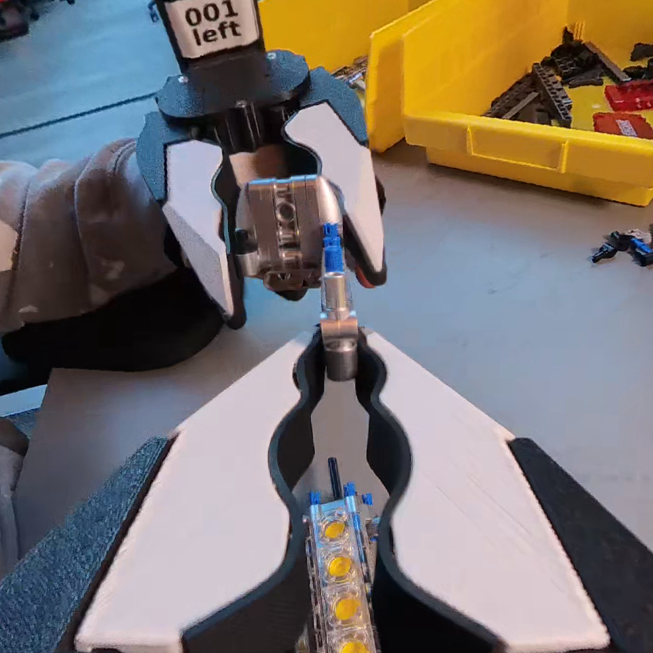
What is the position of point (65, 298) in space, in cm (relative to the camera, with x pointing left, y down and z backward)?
(17.8, -1.5, -37.6)

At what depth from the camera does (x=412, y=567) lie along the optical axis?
0.069m

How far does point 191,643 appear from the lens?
0.060 m

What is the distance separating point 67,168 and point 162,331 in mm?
120

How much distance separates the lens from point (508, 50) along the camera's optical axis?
54.0cm

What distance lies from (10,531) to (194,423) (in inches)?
10.08

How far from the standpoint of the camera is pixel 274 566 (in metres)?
0.069

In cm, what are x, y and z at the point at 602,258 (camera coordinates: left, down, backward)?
(-18.3, -4.2, -35.6)

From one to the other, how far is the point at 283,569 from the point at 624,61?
0.655m

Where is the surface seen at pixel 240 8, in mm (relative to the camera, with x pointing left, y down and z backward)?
(39, -143, -267)

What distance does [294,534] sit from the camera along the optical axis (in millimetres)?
75

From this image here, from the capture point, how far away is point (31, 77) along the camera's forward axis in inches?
146.90

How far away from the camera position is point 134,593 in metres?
0.066

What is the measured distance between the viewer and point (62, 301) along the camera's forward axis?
0.377 meters

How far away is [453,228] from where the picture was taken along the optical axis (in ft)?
1.371
